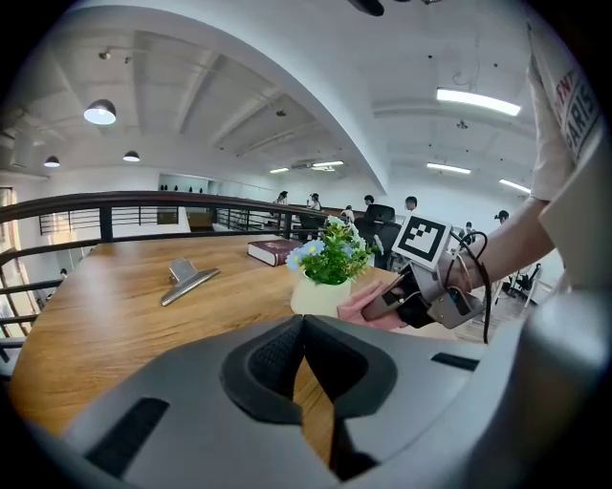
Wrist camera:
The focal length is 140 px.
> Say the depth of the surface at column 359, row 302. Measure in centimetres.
~24.3 cm.
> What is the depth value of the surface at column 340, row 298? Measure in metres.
~0.240 m.
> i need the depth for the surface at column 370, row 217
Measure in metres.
~1.411 m.
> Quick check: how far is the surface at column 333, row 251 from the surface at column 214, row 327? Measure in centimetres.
~22.1 cm.
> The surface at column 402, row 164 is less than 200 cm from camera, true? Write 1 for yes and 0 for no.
0
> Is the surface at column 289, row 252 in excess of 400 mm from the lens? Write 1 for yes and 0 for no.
1
